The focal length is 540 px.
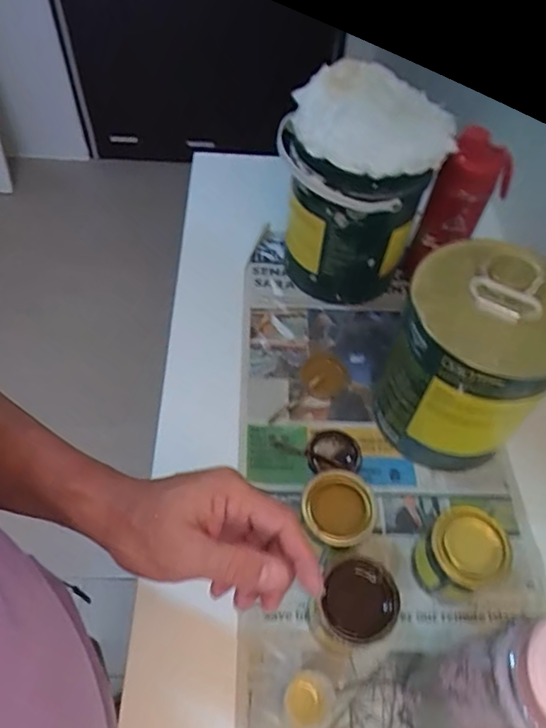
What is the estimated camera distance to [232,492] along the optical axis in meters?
0.339

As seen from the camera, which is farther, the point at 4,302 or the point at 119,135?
the point at 4,302

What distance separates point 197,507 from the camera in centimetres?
33.2

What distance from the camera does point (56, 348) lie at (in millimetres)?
1868

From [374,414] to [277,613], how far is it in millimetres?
247

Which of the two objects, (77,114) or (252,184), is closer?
(252,184)

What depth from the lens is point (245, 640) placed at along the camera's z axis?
20.22 inches

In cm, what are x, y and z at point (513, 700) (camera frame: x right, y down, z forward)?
(13.9, 19.4, 31.3)

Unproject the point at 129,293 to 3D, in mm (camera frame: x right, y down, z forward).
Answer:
(-474, -232, 1784)

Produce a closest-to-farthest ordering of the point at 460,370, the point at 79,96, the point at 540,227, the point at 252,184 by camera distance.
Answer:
the point at 460,370, the point at 540,227, the point at 252,184, the point at 79,96

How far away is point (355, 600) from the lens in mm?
469

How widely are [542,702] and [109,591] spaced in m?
0.341

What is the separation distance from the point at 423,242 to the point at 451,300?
20.6 cm

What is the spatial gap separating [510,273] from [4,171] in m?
1.642

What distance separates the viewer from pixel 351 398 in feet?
2.132

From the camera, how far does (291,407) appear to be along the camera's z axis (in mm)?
648

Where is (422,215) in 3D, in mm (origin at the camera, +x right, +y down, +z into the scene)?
(171, -170, 619)

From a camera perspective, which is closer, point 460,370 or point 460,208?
point 460,370

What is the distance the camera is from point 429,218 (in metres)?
0.624

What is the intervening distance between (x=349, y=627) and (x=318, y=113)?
53.0 centimetres

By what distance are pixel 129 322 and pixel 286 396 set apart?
126.9 cm

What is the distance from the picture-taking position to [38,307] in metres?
1.869

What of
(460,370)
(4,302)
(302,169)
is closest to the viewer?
(460,370)
